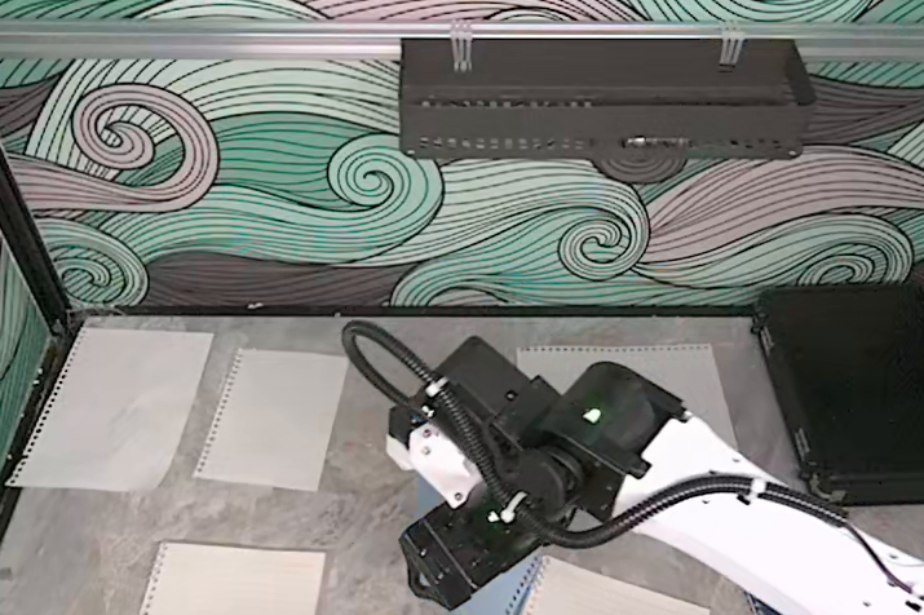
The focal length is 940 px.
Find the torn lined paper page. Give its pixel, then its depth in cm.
(118, 411), 112.8 cm
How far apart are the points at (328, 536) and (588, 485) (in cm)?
54.1
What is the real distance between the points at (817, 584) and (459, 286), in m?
0.830
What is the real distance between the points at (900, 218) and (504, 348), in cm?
52.0
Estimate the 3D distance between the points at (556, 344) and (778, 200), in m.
0.324
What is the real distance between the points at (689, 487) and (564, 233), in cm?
74.0
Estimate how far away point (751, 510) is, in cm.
50.1
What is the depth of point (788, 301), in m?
1.253
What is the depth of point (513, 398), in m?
0.589
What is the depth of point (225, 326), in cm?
122.8
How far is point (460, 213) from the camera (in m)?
1.163
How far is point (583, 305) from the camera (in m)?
1.279
